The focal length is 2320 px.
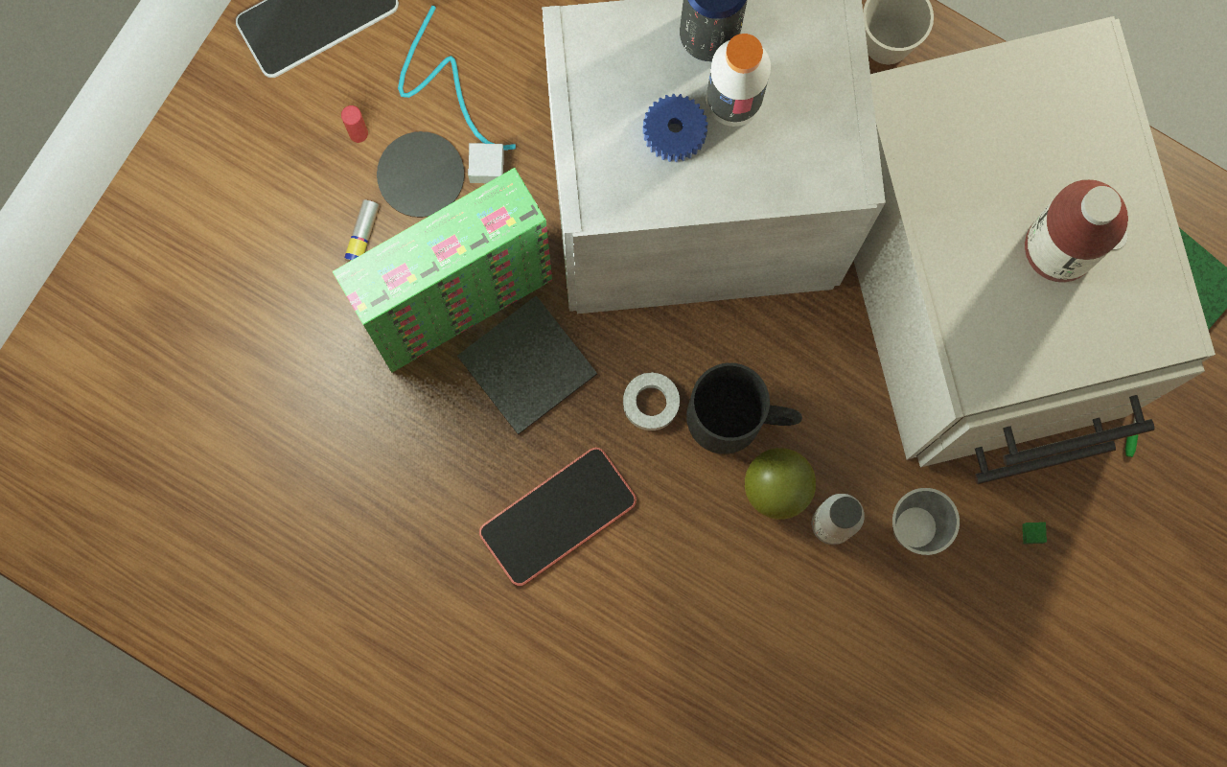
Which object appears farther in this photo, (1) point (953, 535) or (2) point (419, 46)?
(2) point (419, 46)

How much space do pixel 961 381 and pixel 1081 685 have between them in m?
0.45

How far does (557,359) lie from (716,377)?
0.17 m

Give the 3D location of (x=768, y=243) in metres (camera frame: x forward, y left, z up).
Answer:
(2.123, -0.142, 0.129)

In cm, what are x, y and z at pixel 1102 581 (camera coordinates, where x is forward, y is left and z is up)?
(235.6, -49.7, -20.1)

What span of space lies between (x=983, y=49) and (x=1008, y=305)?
0.773ft

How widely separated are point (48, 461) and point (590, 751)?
626mm

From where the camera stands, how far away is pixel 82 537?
2.35 metres

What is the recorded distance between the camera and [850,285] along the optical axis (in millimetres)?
2398

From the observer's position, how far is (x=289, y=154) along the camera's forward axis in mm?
2414

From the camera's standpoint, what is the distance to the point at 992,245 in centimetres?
207.0

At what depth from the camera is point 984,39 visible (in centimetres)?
243.7

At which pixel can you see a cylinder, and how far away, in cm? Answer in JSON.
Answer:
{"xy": [355, 124], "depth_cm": 234.4}

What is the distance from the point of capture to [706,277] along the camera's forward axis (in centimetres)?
226.3

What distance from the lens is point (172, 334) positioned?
2.39 metres

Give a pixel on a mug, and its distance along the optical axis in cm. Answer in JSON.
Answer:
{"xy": [732, 408], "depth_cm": 237.5}

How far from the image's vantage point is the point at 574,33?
6.683ft

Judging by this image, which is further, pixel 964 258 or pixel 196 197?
pixel 196 197

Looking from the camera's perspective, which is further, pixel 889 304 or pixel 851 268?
pixel 851 268
